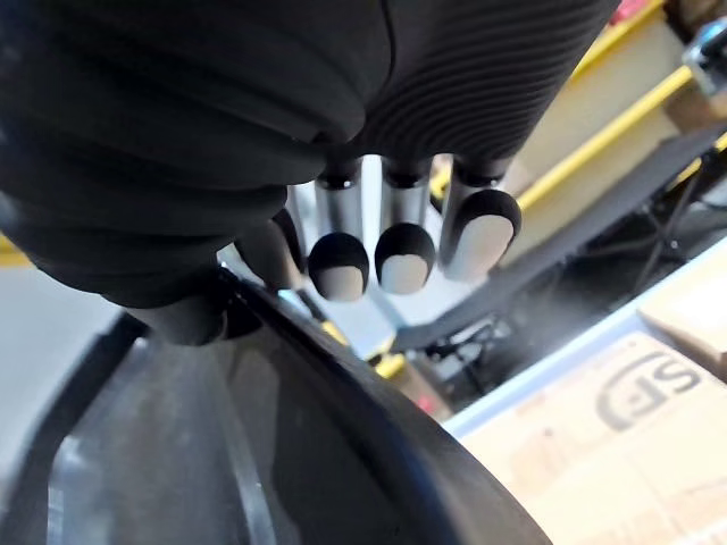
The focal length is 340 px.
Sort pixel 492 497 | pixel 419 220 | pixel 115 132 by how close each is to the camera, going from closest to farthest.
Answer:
pixel 115 132 → pixel 492 497 → pixel 419 220

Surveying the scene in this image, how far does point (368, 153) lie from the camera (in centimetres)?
9.3

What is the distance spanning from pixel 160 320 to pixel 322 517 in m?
0.057

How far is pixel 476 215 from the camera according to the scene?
105 millimetres

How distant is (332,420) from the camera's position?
6.7 cm

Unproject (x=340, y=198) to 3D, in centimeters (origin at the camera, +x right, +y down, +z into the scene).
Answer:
(-0.5, -3.0, 11.7)

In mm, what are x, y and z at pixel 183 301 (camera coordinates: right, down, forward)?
(-40, 4, 80)

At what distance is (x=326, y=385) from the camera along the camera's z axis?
7.0 cm

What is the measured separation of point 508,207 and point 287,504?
0.324ft

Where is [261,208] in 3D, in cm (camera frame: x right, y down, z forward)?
(-1.8, -1.5, 6.7)

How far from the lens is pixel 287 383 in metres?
0.077

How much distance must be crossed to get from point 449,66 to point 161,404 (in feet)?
0.404

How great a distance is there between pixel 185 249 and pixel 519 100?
73mm

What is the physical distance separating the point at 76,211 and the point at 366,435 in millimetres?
59

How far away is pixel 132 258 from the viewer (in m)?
0.061

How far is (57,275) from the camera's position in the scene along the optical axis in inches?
2.52

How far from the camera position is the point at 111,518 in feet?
0.408

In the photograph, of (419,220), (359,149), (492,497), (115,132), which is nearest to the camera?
(115,132)

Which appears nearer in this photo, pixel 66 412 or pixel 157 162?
pixel 157 162

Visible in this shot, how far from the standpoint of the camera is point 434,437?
0.218ft

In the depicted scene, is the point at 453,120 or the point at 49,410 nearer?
the point at 453,120

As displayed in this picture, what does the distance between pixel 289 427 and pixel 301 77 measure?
0.221 feet

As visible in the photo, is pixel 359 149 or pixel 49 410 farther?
pixel 49 410
